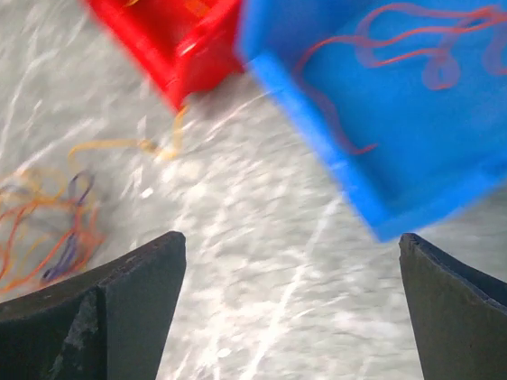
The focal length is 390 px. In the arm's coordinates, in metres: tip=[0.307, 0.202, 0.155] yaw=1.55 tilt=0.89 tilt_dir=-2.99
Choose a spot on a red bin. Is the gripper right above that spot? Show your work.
Red bin: pixel (175, 29)
Spot straight below the gripper: (339, 216)
Offset right in the picture ≈ -0.129 m
Offset up in the picture ≈ 0.146 m
Picture right, in the arm's axes = (cos(yaw), sin(yaw)) = (cos(1.55), sin(1.55)) = (0.021, 1.000)
Picture up, in the arm's axes = (-sin(yaw), cos(yaw)) = (-1.000, 0.021)
Move = offset right × picture right + offset up × picture up = -0.129 × (0.021, 1.000) + 0.146 × (-1.000, 0.021) = (-0.149, -0.126) m
Target = tip + move = (0.307, 0.202) + (-0.149, -0.126) = (0.158, 0.076) m
Length of the move = √((-0.149)² + (-0.126)²) = 0.195 m
Lined up (within 0.02 m)? 0.195 ≥ 0.02, so no
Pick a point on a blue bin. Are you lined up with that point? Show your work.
Blue bin: pixel (459, 135)
Spot straight below the gripper: (339, 216)
Offset right in the picture ≈ 0.085 m
Offset up in the picture ≈ 0.057 m
Picture right, in the arm's axes = (cos(yaw), sin(yaw)) = (cos(1.55), sin(1.55)) = (0.021, 1.000)
Picture up, in the arm's axes = (-sin(yaw), cos(yaw)) = (-1.000, 0.021)
Move = offset right × picture right + offset up × picture up = 0.085 × (0.021, 1.000) + 0.057 × (-1.000, 0.021) = (-0.055, 0.086) m
Target = tip + move = (0.307, 0.202) + (-0.055, 0.086) = (0.252, 0.288) m
Length of the move = √((-0.055)² + 0.086²) = 0.102 m
Lined up (within 0.02 m)? 0.102 ≥ 0.02, so no
